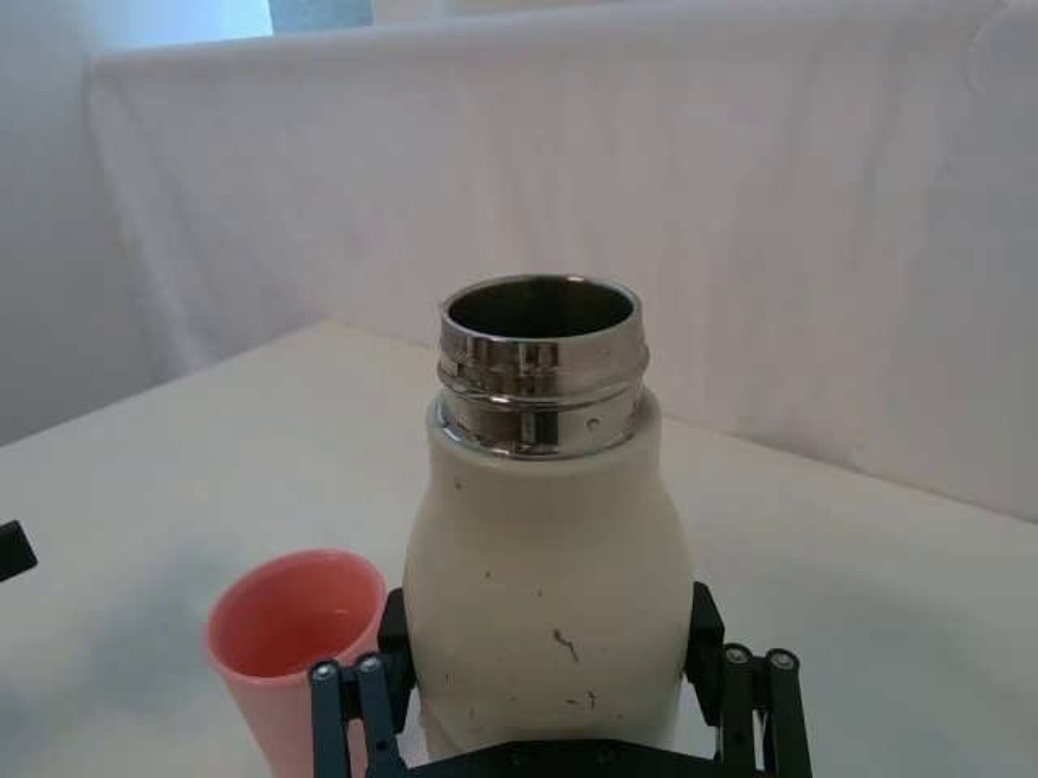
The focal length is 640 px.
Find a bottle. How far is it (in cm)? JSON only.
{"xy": [549, 568], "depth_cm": 12.3}
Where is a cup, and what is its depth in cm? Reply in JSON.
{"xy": [304, 608], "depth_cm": 27.7}
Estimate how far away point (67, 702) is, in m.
0.31
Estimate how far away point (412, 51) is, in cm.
51.7
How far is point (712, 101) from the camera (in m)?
0.40
